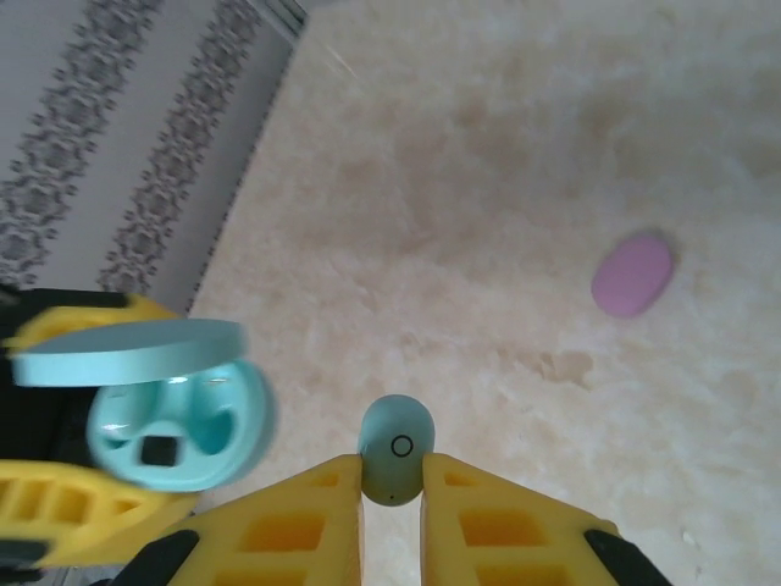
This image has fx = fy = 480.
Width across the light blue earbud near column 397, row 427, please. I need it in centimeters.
Looks like 1.2 cm.
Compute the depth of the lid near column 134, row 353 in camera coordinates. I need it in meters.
Maybe 0.113 m.
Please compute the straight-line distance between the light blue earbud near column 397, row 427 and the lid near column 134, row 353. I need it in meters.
Somewhere around 0.066 m.
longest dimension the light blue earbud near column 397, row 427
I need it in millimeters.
I'd say 21 mm.
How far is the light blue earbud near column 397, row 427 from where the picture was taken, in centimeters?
It's roughly 9.1 cm from the lens.
